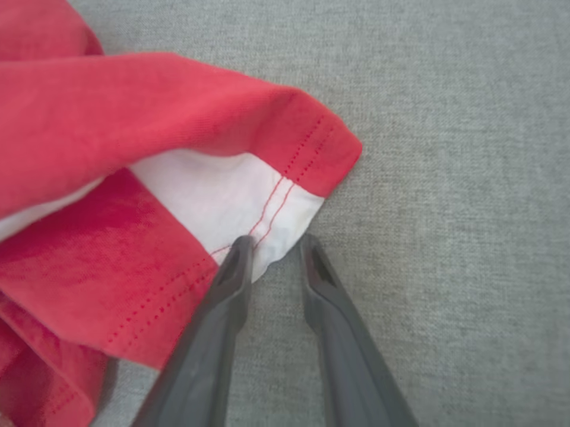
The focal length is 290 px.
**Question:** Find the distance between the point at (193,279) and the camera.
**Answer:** 0.095m.

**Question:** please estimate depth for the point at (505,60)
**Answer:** 0.108m.

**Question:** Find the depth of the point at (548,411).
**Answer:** 0.076m.

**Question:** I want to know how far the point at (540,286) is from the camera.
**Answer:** 0.084m.

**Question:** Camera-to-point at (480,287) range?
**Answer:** 0.088m.

